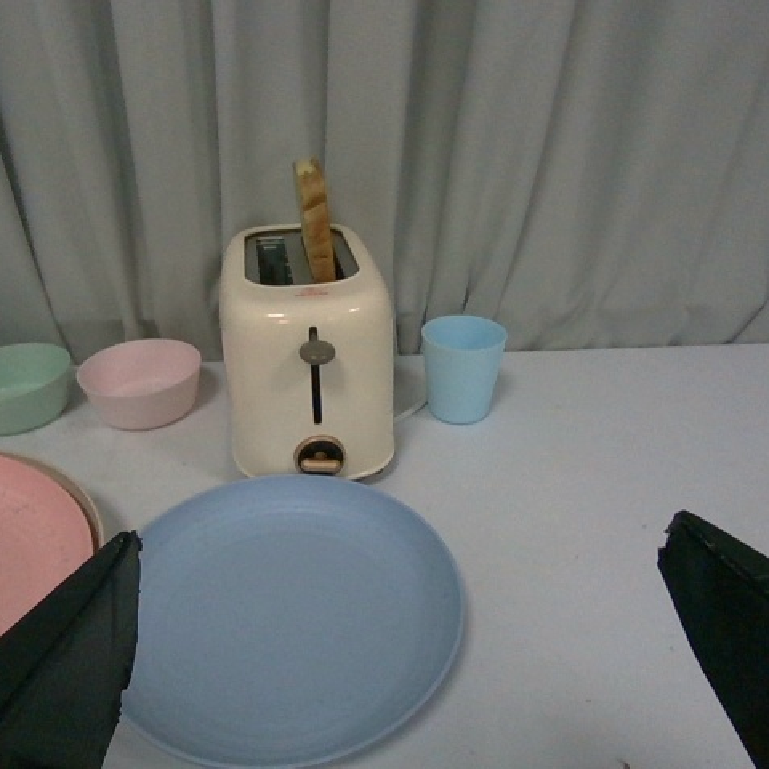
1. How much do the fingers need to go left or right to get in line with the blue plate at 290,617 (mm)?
left 29 millimeters
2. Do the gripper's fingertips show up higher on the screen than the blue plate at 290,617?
yes
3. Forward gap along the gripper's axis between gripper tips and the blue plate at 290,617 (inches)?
about 8 inches
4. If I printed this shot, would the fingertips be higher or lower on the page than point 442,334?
lower
